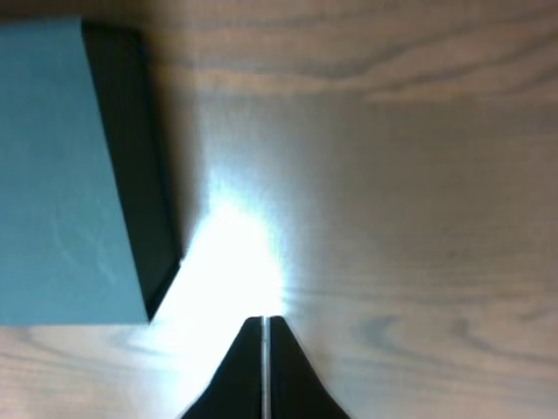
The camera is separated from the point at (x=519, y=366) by 13.5 in.
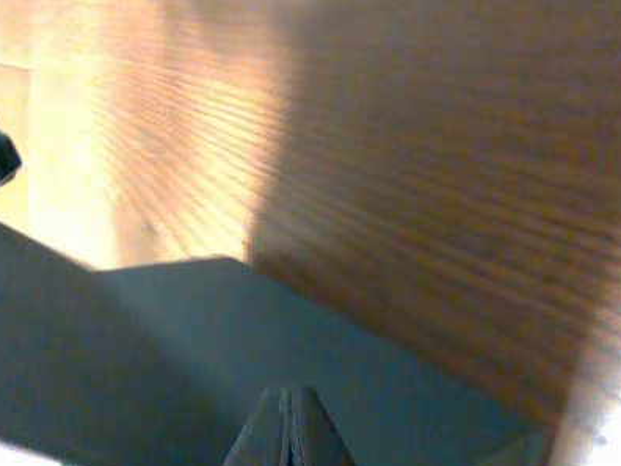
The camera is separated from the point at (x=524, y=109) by 6.9 in.
